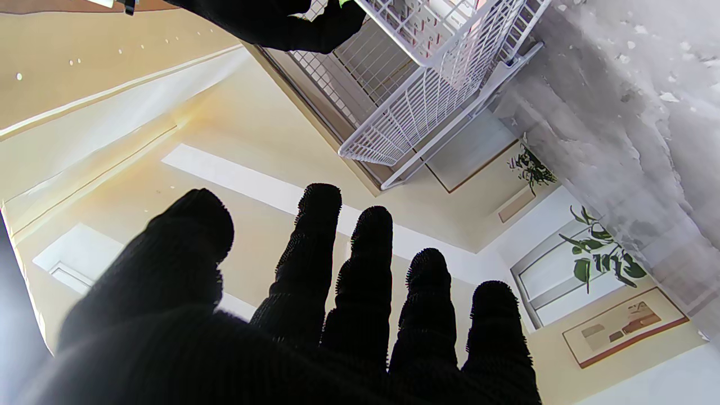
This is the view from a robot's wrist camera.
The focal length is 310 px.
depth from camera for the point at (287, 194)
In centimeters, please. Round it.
Somewhere near 59 centimeters.
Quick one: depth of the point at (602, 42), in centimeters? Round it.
19 centimeters.
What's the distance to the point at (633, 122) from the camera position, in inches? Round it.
Roughly 9 inches from the viewpoint.
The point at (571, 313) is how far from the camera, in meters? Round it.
About 0.51 meters from the camera.
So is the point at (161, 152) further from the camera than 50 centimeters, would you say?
Yes
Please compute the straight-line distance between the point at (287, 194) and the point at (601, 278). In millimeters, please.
Somewhere around 554 millimeters.
